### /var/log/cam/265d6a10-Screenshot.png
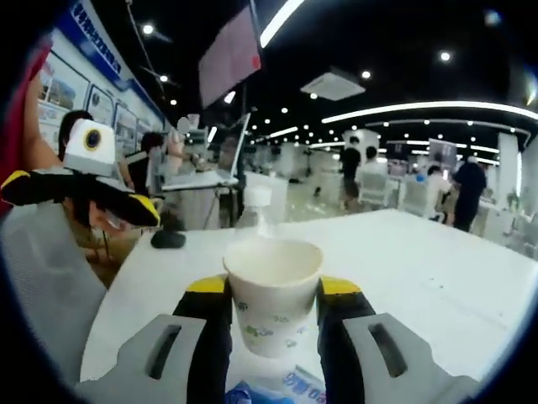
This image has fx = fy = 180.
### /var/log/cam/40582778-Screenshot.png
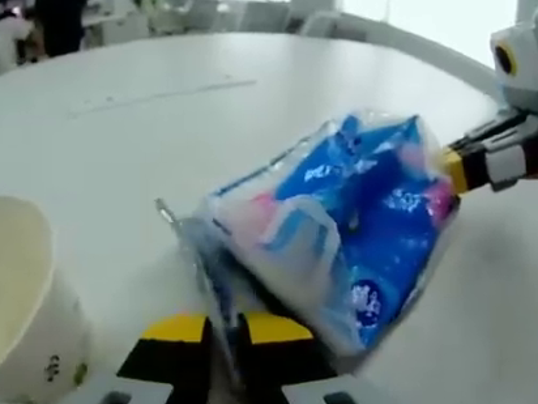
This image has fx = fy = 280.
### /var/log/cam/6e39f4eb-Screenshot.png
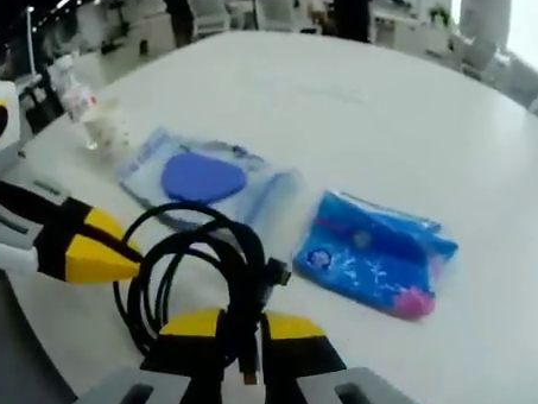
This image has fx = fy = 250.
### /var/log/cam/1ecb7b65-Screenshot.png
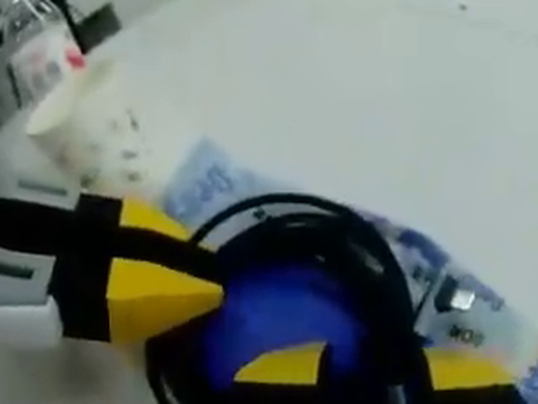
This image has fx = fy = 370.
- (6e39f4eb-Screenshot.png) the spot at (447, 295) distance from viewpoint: 18.0 cm
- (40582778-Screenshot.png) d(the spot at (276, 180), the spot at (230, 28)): 274.1 cm
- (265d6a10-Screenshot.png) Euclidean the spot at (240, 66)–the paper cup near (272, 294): 68.0 cm
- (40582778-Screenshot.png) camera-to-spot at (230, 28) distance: 229.1 cm
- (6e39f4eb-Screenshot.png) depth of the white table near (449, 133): 36.1 cm
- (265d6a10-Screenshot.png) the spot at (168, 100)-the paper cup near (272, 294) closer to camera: The paper cup near (272, 294)
